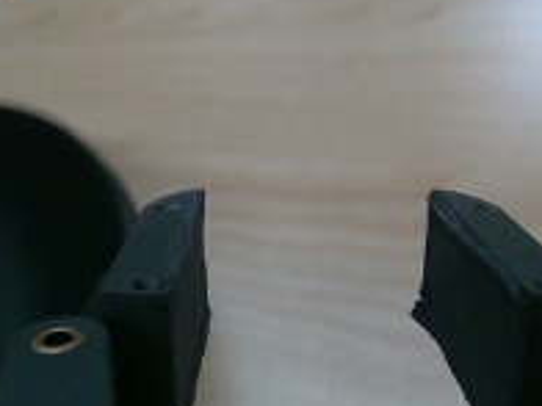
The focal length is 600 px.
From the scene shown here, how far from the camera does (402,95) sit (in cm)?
24.2

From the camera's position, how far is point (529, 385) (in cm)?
7.4

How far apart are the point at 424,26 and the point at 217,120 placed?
3.96 inches

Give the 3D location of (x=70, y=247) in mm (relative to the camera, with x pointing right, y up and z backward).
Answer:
(-63, -14, -190)

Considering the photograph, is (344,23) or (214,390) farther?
(344,23)

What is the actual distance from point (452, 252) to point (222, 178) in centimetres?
15.2

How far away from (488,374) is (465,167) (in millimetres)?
143

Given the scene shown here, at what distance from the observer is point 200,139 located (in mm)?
251

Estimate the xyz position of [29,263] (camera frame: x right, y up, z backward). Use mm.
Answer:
(-79, -20, -195)

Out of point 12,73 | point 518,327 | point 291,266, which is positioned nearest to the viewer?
point 518,327

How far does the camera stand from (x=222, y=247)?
0.215 m

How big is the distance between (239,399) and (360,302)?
48 millimetres

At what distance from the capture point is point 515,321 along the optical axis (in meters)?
0.073

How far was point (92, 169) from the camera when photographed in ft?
0.629

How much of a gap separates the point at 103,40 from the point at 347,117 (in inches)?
5.76

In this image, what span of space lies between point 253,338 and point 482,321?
0.117m

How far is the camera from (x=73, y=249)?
0.620 ft

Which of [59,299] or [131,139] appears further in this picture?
[131,139]

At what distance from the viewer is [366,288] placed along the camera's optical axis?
193 millimetres

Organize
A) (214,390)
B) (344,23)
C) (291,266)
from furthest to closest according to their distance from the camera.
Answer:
(344,23)
(291,266)
(214,390)

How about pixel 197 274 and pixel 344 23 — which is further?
pixel 344 23

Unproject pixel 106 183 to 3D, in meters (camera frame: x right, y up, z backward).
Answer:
(-0.051, 0.006, -0.187)

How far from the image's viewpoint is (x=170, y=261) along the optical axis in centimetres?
8.0
